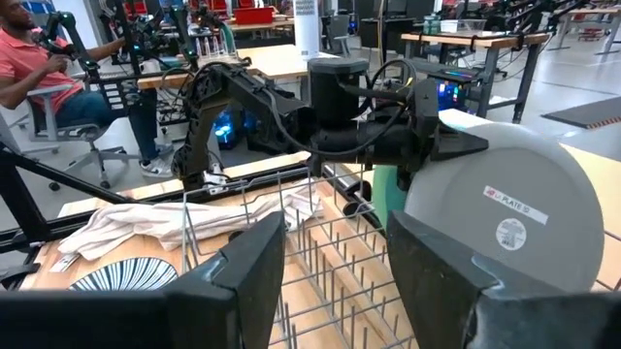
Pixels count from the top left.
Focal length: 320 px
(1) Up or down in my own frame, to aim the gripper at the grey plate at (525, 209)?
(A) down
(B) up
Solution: A
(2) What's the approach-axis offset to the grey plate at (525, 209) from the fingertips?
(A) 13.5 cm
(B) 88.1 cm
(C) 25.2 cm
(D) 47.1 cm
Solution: C
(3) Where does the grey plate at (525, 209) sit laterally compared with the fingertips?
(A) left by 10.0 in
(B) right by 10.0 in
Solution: B
